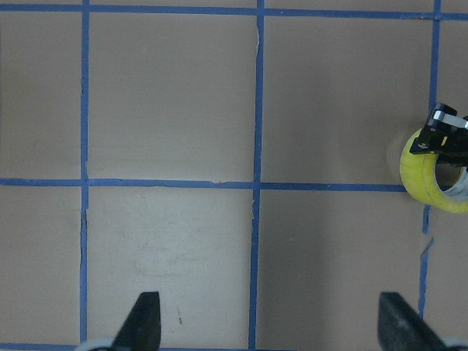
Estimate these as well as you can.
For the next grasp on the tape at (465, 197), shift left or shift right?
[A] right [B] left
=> A
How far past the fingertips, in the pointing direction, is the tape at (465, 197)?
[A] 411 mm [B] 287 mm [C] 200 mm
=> B
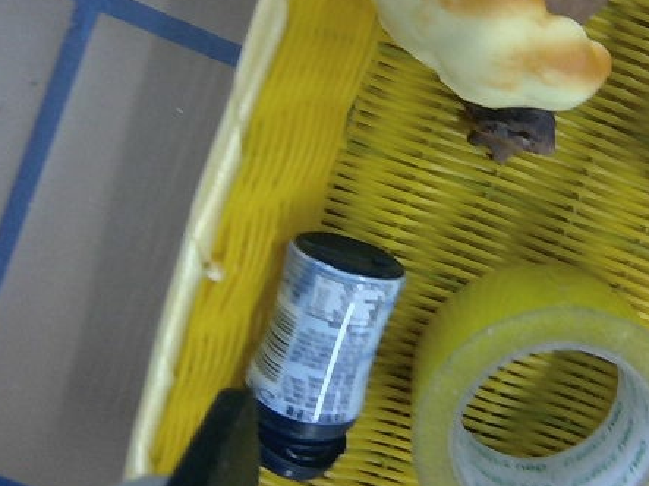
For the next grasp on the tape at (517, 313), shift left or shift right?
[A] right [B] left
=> A
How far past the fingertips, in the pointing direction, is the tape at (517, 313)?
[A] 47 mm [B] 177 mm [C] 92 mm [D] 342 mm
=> C
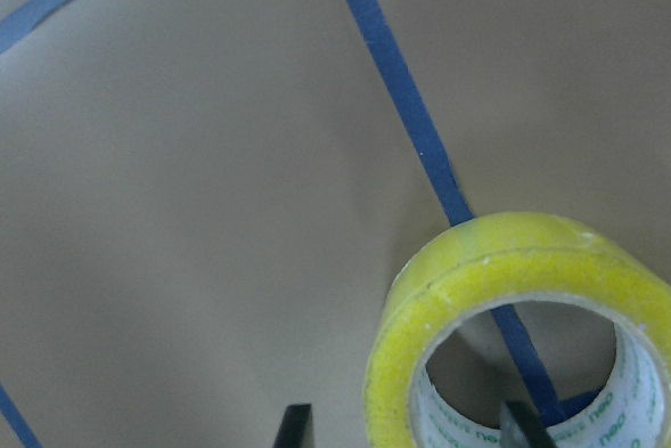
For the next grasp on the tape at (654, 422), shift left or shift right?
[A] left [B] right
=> B
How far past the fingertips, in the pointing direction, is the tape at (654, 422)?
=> 8 mm
